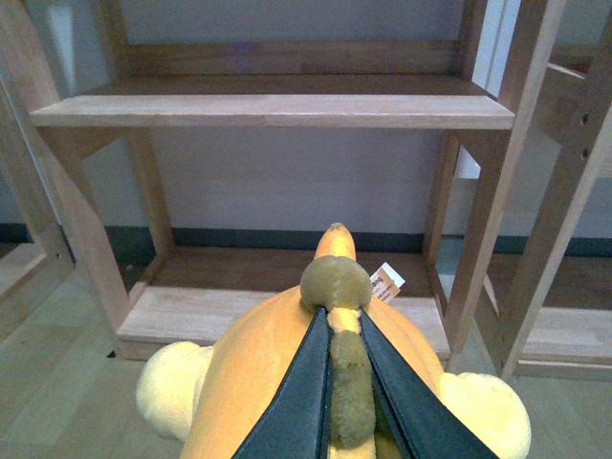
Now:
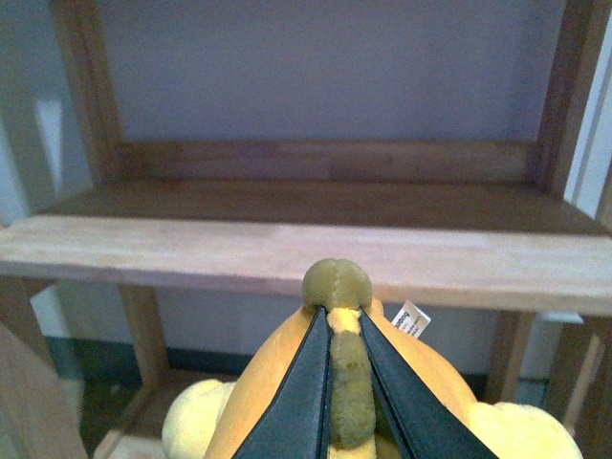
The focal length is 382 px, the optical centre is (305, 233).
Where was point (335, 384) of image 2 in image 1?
on the gripper
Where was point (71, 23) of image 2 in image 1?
out of view
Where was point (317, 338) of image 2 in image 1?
on the gripper
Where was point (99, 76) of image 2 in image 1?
out of view
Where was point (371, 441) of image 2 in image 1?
on the gripper
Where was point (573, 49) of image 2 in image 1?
out of view
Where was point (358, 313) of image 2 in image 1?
on the gripper
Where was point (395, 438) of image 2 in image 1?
on the gripper
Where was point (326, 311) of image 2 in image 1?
on the gripper
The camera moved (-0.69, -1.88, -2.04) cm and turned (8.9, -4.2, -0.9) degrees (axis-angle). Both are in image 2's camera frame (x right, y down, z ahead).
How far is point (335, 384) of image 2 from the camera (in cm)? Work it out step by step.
Match in image 1: it moves with the camera, so can't triangulate
Estimated depth ~ 7.5 cm
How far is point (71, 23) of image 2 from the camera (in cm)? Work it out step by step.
Match in image 1: out of view, so can't triangulate
Estimated depth ~ 50.1 cm
